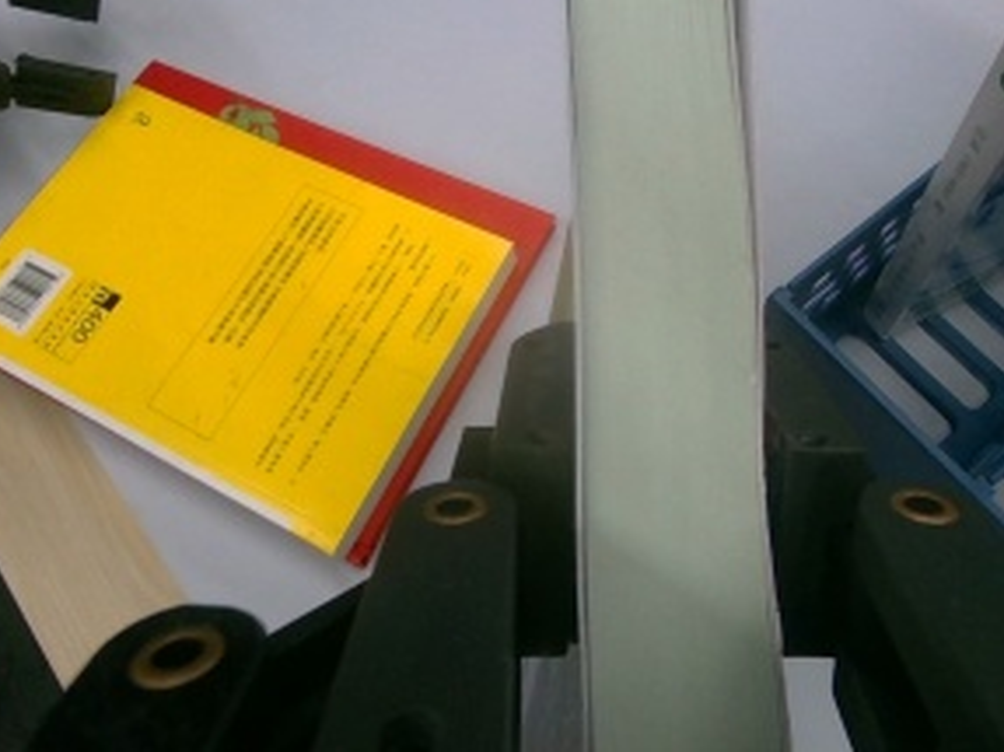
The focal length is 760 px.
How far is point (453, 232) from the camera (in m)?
0.333
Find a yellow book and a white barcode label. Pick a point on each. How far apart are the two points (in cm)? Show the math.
Yellow book: at (225, 309), depth ≈ 32.7 cm
White barcode label: at (26, 288), depth ≈ 33.6 cm
Difference across the image ≈ 9.5 cm
Depth difference = 33.6 − 32.7 = 0.9 cm
Distance = √(difference across the image² + depth difference²) = √(9.5² + 0.9²) = 9.5 cm
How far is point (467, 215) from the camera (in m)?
0.358
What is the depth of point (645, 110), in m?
0.077
